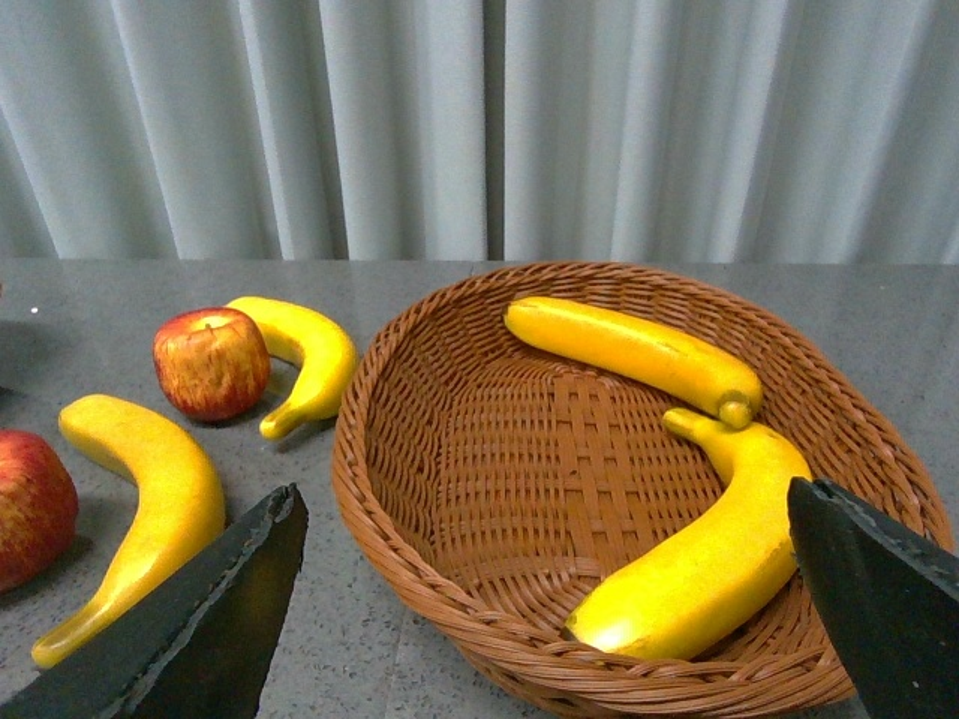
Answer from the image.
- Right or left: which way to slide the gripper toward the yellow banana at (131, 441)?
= left
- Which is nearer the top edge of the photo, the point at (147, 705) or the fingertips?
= The fingertips.
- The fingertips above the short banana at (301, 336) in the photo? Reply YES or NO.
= NO.
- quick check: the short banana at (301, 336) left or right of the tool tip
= left
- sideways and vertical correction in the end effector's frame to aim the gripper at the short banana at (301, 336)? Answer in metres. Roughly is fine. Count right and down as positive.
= [-0.14, 0.12]
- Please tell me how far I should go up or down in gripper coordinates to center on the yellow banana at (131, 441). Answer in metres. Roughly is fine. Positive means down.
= 0.13
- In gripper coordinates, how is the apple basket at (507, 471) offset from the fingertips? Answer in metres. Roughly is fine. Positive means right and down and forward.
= [0.01, 0.15, 0.18]
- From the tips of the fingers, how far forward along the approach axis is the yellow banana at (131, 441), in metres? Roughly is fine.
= 0.18
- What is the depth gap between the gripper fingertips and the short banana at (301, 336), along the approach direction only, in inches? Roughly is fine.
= 12
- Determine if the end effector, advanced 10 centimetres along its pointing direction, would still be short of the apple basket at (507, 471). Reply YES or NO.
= YES.
